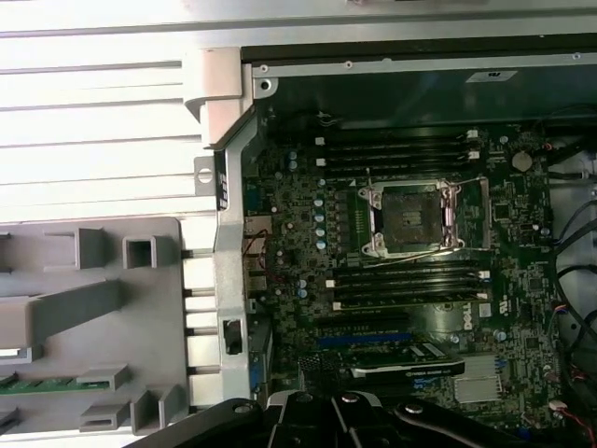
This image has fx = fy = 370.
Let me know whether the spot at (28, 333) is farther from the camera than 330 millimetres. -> no
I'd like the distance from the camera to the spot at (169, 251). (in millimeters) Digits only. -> 370
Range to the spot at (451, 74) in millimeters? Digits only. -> 230
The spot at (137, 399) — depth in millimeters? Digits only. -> 337
